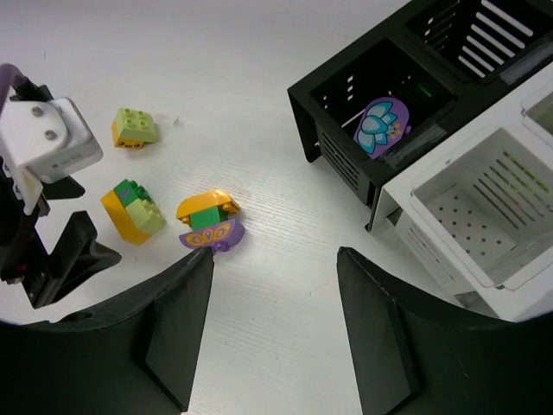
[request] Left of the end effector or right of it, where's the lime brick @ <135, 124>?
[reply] left
